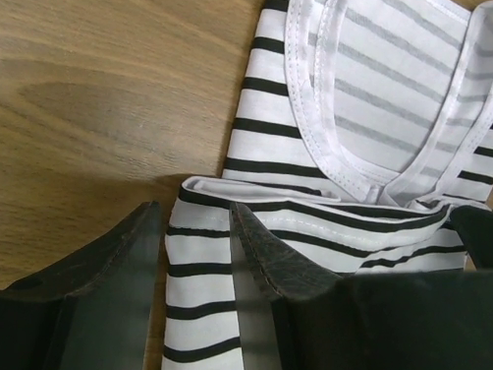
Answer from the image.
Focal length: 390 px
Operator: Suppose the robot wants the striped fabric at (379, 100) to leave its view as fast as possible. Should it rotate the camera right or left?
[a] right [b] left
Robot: [b] left
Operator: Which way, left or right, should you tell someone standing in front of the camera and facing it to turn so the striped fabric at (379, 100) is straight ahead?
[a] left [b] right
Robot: [a] left
